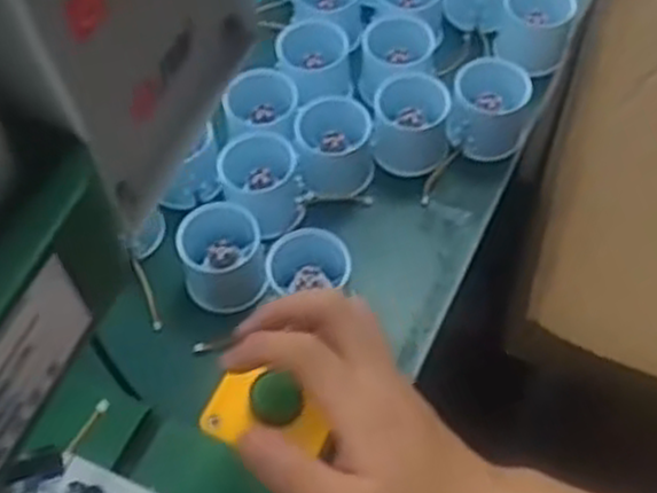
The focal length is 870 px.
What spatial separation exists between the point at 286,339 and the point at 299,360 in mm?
11

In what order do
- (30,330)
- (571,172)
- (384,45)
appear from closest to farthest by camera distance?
1. (30,330)
2. (571,172)
3. (384,45)

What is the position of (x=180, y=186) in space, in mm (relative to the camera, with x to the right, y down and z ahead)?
(-102, -42, 604)

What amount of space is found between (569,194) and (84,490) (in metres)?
0.321

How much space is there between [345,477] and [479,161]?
0.314m

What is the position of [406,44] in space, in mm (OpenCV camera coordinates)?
(58, -150, 647)

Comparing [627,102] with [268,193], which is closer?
[627,102]

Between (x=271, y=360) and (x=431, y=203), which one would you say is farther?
(x=431, y=203)

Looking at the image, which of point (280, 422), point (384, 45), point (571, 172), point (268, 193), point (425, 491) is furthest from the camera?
point (384, 45)

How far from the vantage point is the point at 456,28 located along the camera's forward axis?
70.4 cm

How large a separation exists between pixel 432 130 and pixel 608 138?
0.508ft

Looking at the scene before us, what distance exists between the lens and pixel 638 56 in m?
0.477

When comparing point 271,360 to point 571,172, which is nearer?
point 271,360

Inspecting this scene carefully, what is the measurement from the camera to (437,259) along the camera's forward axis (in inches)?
23.20

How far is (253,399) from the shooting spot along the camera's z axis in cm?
46.8

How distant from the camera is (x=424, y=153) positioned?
0.636 meters

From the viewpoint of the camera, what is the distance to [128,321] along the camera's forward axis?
57.2 centimetres

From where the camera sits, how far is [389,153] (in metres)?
0.632

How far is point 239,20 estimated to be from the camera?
26.7 cm

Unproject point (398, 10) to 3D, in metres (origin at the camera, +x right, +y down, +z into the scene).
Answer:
(0.051, -0.173, 0.643)

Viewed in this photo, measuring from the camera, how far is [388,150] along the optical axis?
24.87 inches

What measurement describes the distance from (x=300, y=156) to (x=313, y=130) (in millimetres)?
21

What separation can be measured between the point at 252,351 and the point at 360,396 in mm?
52
